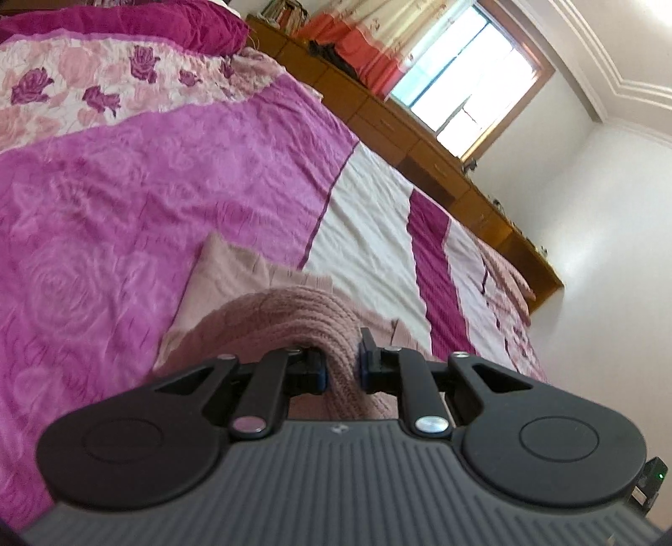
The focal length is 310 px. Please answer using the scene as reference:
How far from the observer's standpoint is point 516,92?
243.9 cm

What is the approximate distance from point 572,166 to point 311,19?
113.60 inches

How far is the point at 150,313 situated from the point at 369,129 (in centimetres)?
230.7

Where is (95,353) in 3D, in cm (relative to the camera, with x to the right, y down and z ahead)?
(-19.3, 7.5, 18.0)

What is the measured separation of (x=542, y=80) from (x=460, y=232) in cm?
252.0

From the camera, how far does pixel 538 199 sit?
8.917 ft

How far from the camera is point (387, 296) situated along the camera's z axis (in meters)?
0.588

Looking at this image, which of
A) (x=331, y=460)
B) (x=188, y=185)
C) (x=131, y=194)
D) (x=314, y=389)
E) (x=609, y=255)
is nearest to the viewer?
(x=331, y=460)

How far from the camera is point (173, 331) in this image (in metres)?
0.240

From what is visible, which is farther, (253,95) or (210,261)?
(253,95)

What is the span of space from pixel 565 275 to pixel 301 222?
2349 millimetres

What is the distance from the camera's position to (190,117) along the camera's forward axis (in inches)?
22.59

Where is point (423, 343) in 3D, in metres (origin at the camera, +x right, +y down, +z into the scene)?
(0.155, 0.158, 0.551)

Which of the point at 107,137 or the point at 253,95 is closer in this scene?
the point at 107,137

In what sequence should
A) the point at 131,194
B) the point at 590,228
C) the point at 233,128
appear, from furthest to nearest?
the point at 590,228
the point at 233,128
the point at 131,194

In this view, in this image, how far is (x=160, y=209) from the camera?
34.3 cm

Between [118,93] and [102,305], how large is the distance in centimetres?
46.2

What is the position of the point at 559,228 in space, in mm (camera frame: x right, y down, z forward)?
(1976, -267, 2313)

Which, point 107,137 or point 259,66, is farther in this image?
point 259,66

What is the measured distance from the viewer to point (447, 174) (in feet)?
8.008

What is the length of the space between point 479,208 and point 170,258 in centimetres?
264.6

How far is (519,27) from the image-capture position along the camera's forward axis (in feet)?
6.586

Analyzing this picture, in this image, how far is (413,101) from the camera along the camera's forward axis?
2.633 metres
